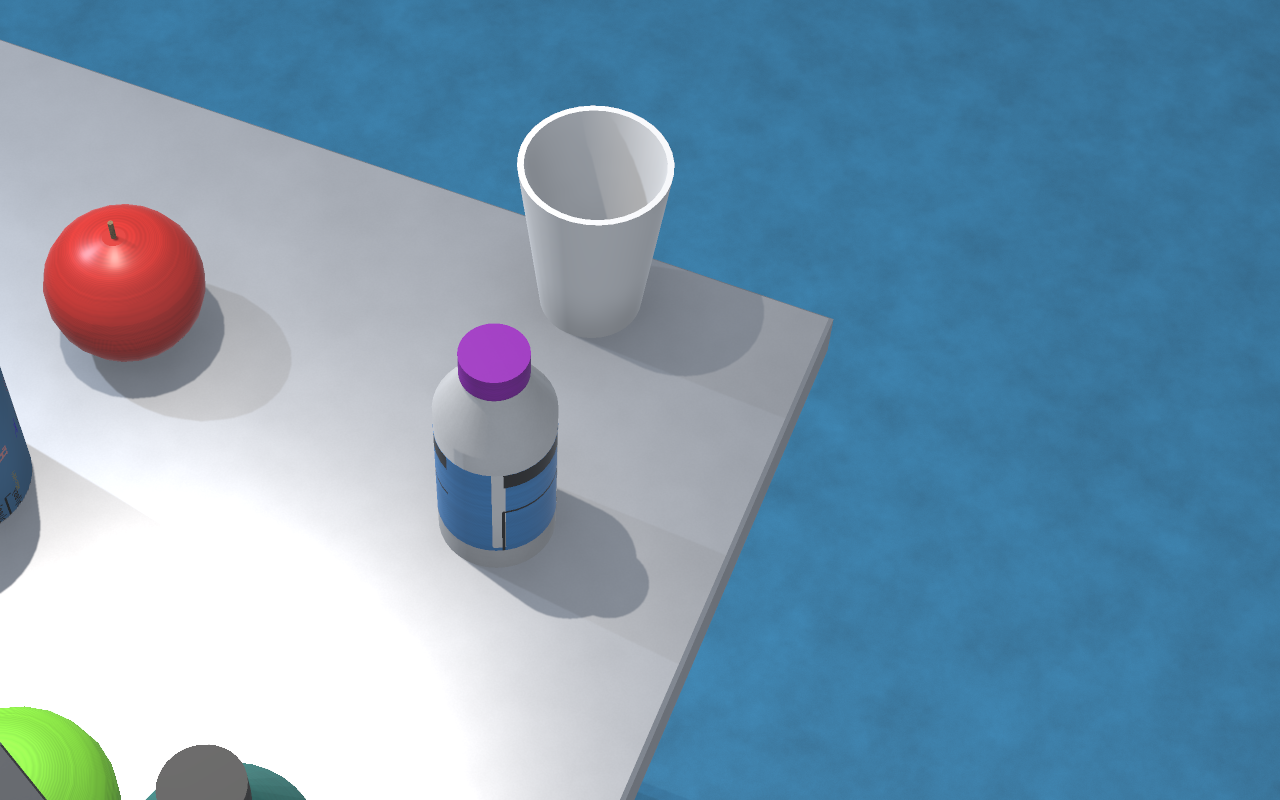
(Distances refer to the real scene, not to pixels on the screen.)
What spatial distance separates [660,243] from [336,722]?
1325mm

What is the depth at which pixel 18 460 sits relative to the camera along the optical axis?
3.178 ft

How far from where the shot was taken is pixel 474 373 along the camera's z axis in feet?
2.905

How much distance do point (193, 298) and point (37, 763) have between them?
254mm

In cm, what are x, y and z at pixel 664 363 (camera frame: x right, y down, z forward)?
(1.2, -1.7, 104.9)

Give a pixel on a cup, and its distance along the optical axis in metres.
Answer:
(593, 185), 1.043 metres

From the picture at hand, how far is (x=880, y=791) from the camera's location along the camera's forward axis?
6.179ft

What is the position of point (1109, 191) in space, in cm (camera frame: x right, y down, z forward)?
(48.9, -21.7, 228.2)

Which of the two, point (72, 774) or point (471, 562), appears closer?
point (72, 774)

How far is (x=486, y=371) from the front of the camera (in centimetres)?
88.6

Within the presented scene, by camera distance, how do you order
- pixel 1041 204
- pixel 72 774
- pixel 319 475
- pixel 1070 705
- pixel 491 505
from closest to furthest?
pixel 72 774 → pixel 491 505 → pixel 319 475 → pixel 1070 705 → pixel 1041 204

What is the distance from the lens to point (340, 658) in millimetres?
952

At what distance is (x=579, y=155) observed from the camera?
1.027 meters

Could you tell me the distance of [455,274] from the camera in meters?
1.074

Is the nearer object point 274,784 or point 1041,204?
point 274,784

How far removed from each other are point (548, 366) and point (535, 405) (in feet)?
0.454

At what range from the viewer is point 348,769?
3.025 ft

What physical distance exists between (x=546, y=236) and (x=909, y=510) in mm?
1110
